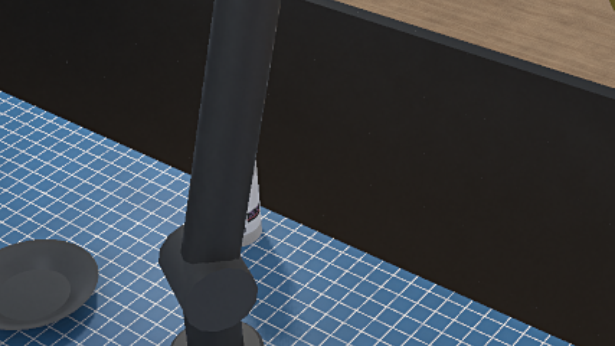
Checking: how far is the plate at (29, 284) from my camera right now?
A. 1.6 feet
B. 2.6 feet
C. 4.3 feet
C
How much is the distance from pixel (234, 229) to the plate at (29, 284)?
A. 0.3 feet
B. 0.6 feet
C. 1.9 feet
D. 1.1 feet
D
How far into the scene is pixel (19, 317), counting from the camera?
A. 2.0 feet
B. 0.5 feet
C. 1.0 feet
D. 4.2 feet
D
Which one is closer up, pixel (48, 312) or pixel (234, 229)?
A. pixel (234, 229)
B. pixel (48, 312)
A
